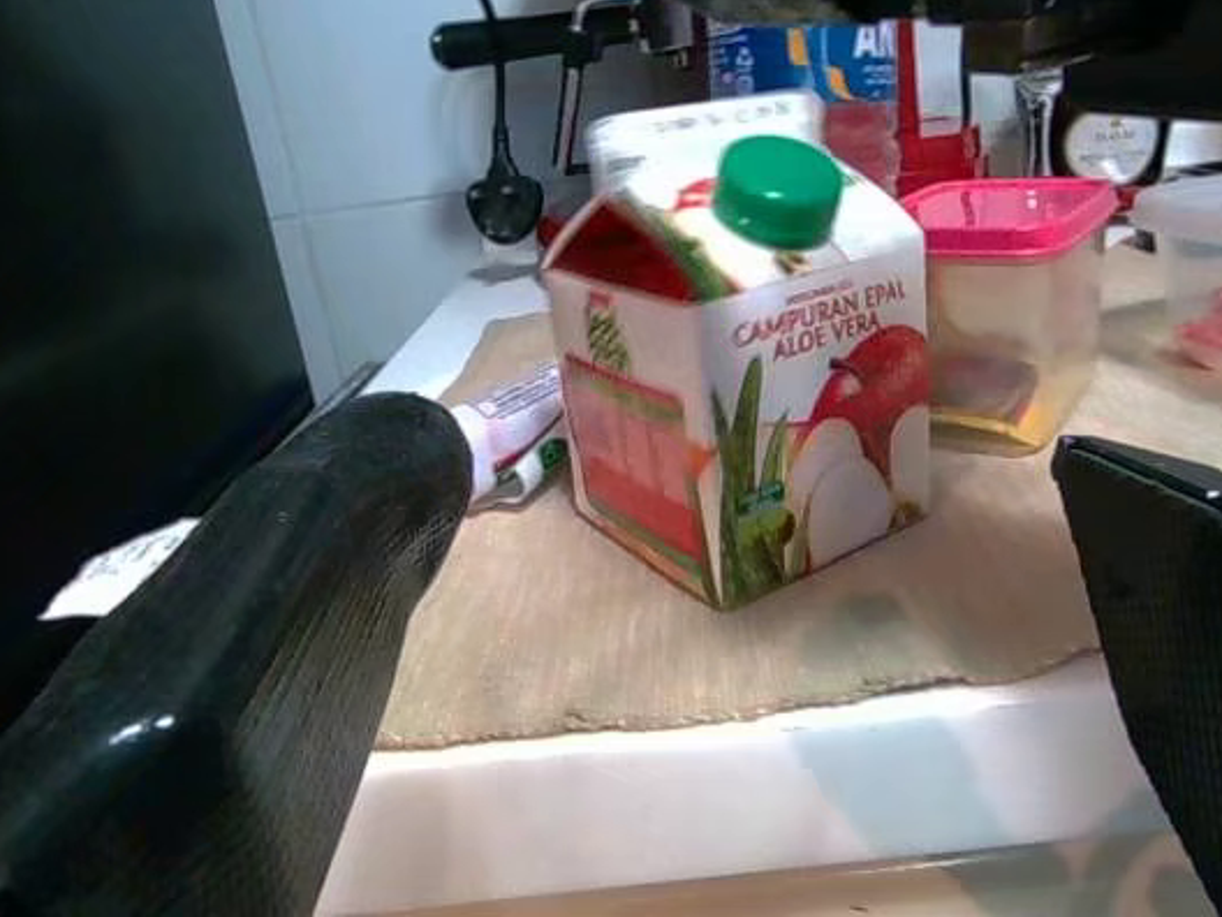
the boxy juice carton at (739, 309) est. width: 3 in
